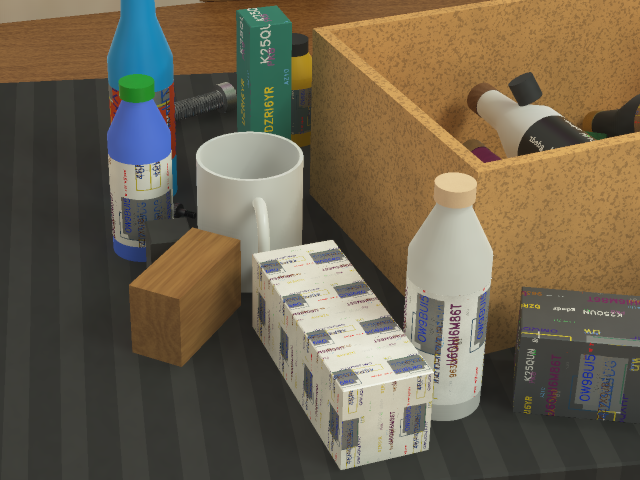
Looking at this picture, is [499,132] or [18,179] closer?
[499,132]

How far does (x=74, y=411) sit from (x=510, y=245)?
35.8 centimetres

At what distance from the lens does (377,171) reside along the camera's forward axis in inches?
49.92

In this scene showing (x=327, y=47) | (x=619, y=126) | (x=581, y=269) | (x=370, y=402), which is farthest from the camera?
(x=619, y=126)

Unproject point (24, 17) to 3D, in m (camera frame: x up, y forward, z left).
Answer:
(0.623, 4.146, 0.827)

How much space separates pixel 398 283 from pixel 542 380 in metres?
0.202

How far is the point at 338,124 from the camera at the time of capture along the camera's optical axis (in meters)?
1.326

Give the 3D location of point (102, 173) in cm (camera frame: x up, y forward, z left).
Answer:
(6.5, 145.0, 21.3)

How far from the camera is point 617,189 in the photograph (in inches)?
46.10

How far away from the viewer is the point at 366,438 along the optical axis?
3.476 feet

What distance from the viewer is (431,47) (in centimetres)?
138.7

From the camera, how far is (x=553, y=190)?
1.143 m

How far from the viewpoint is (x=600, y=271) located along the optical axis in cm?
120.7

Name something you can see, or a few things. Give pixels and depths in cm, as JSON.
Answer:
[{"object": "bottle", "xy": [138, 166], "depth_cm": 126.0}, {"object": "mug", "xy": [251, 201], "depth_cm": 122.3}]

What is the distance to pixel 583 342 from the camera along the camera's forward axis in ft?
3.575

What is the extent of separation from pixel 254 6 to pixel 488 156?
2968 mm

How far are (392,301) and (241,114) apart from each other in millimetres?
229

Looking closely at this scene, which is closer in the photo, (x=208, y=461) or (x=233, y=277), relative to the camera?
(x=208, y=461)
